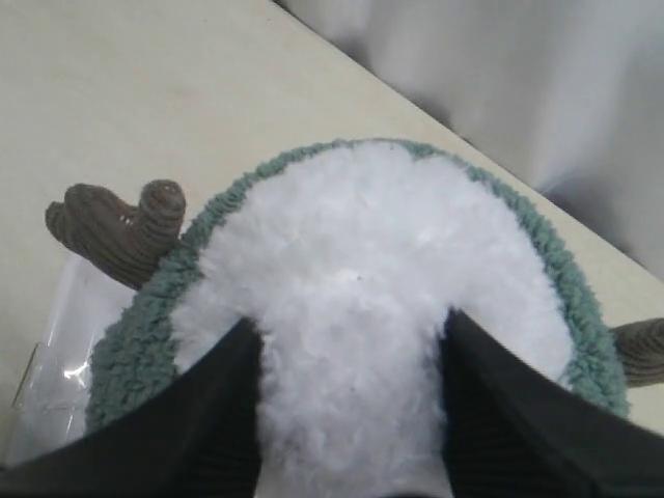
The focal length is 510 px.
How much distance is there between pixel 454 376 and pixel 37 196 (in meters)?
0.277

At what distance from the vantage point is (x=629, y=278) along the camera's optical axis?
0.313 metres

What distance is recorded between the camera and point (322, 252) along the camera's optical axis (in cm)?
12.2

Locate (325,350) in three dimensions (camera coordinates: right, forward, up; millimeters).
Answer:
(-1, 110, -26)

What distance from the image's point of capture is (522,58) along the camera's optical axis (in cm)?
31.6

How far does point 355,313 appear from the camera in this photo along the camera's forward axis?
0.115m

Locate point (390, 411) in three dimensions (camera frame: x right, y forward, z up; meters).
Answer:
(0.012, 0.106, -0.038)

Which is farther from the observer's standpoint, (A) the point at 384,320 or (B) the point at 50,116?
(B) the point at 50,116

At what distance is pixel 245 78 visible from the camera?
352 mm

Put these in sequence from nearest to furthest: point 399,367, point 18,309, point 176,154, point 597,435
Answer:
1. point 597,435
2. point 399,367
3. point 18,309
4. point 176,154

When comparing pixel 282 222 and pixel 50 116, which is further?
pixel 50 116

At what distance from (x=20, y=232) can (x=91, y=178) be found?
0.155 feet

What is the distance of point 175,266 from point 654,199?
0.983 ft

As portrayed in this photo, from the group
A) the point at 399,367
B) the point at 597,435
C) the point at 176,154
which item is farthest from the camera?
the point at 176,154

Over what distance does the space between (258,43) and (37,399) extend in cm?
26.4

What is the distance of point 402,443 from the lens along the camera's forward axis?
4.12 inches

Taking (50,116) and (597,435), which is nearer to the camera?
(597,435)

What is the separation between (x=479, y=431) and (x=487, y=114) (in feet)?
1.018

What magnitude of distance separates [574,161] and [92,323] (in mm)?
302

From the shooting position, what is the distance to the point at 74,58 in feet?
1.138

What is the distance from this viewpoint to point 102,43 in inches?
14.06

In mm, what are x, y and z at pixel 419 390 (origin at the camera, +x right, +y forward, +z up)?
(19, 109, -34)

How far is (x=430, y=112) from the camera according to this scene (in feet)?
1.192
